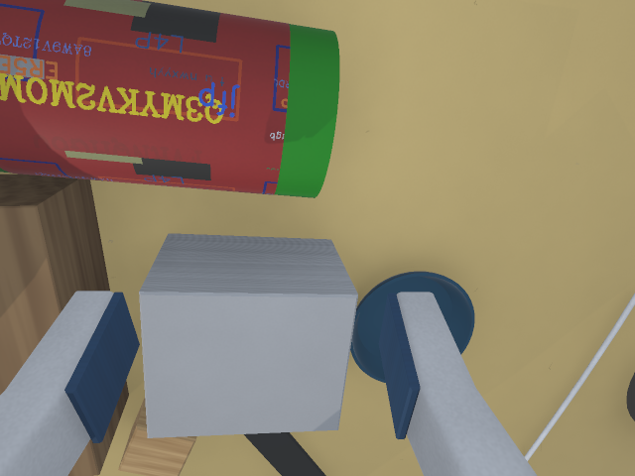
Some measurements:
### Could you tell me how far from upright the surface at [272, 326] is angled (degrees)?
90

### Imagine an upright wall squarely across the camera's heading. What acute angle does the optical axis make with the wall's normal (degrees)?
67

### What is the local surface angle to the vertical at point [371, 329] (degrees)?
90

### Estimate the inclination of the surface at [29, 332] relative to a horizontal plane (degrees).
0

